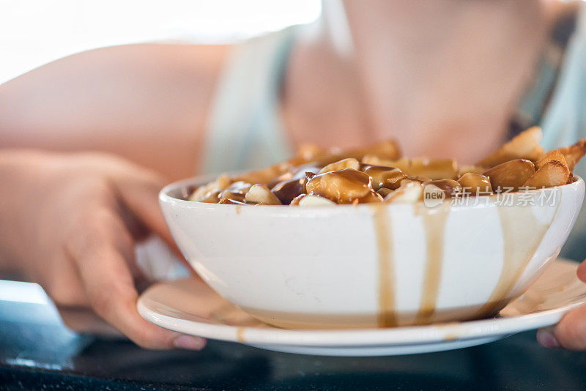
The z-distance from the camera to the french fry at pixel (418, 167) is 0.306 m.
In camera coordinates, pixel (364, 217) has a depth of 0.240 m.
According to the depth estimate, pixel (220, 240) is 0.264 m from the camera.
